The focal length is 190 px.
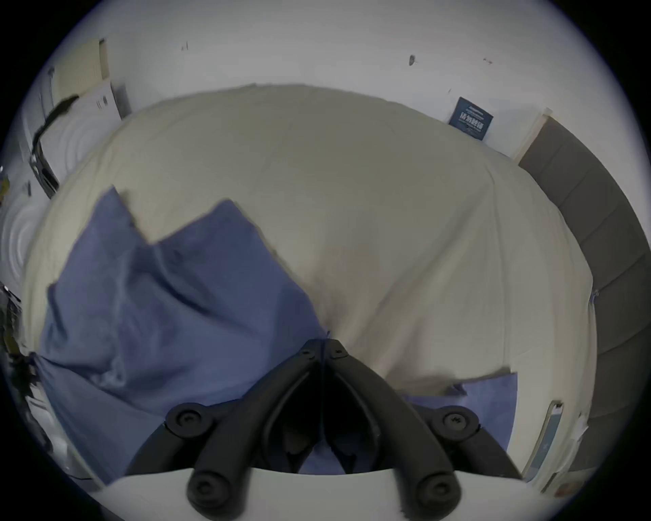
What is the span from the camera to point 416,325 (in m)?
0.132

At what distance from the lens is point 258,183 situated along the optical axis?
18.4 centimetres

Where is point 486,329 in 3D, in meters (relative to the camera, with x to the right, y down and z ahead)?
(0.152, 0.065, 0.132)

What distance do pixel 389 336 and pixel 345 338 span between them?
0.108 ft

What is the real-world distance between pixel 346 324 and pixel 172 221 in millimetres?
192

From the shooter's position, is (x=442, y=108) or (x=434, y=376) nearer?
(x=434, y=376)

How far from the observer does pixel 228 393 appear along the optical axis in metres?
0.101

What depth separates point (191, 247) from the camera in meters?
0.143

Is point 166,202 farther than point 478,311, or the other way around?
point 166,202

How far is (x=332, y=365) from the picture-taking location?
0.267 feet

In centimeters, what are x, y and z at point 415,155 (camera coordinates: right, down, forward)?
(14.2, -16.6, 25.5)

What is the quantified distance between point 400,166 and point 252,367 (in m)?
0.277

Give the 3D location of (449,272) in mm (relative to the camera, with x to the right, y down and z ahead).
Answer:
(116, 11, 156)

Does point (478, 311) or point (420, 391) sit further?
point (478, 311)

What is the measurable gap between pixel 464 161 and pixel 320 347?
420 millimetres

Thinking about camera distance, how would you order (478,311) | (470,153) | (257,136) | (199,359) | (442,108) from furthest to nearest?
(442,108)
(470,153)
(257,136)
(478,311)
(199,359)

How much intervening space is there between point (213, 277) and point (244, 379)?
0.078 meters

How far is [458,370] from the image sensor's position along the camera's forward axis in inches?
4.59

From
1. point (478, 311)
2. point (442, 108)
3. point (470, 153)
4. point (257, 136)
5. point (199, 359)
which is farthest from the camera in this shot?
point (442, 108)

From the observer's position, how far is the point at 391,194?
0.643ft

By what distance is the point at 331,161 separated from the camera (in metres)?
0.215

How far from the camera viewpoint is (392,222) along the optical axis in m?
0.176

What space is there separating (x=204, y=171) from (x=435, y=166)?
33.0cm
